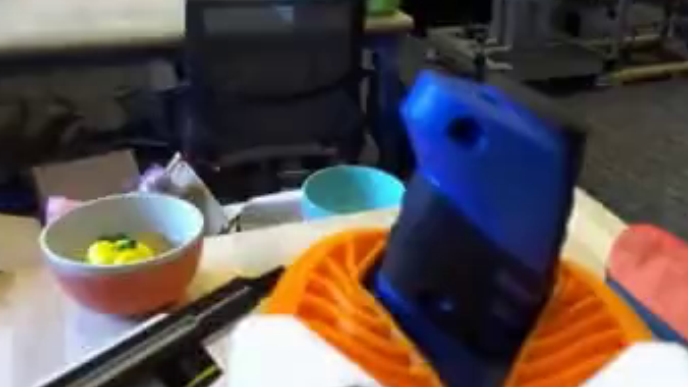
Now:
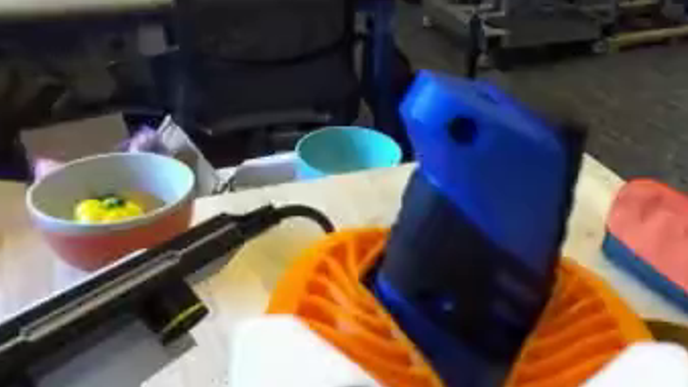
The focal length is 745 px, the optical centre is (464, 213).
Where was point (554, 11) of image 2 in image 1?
[557, 46]
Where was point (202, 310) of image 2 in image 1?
[217, 372]
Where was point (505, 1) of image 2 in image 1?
[509, 35]
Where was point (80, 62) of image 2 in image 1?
[90, 93]
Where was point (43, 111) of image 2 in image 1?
[53, 141]
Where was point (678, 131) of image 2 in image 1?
[680, 166]
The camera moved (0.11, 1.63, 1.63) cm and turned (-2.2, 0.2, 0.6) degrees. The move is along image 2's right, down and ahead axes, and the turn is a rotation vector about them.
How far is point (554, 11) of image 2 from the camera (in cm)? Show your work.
In image 1: (557, 46)
Lens distortion: small
Corrected for the turn = (557, 46) rotated by (2.2, -0.2, -0.6) degrees = (553, 15)
Disparity in y = 15 - 11 = 4 px, too small to triangulate
Depth ~ 449.8 cm
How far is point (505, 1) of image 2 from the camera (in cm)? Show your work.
In image 1: (509, 35)
Lens distortion: small
Corrected for the turn = (509, 35) rotated by (2.2, -0.2, -0.6) degrees = (505, 4)
Disparity in y = 4 - 1 = 3 px, too small to triangulate
Depth ~ 424.5 cm
